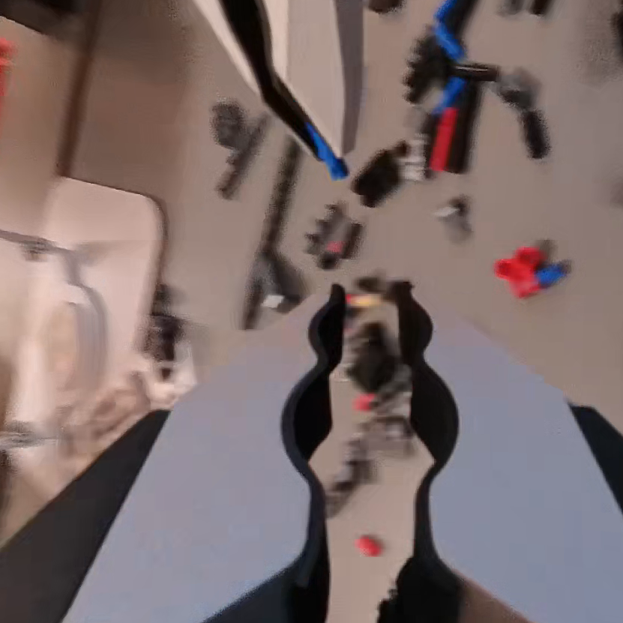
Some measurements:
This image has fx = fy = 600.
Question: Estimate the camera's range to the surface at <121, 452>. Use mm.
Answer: Roughly 89 mm.

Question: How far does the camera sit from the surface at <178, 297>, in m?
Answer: Maybe 0.364 m.

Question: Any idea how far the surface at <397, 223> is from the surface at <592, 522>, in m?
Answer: About 0.189 m, straight-line.

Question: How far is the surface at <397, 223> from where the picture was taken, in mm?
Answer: Somewhere near 249 mm.

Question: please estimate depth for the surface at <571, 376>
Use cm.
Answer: Roughly 19.0 cm from the viewpoint.

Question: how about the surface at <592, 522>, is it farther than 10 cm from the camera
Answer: no

